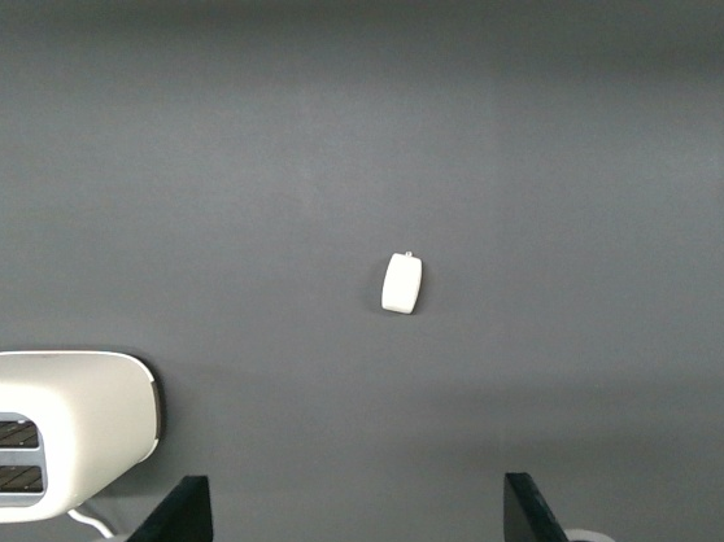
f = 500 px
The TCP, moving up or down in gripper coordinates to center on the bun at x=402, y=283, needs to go 6.5 cm up.
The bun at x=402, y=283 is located 38.9 cm from the end effector's fingertips.
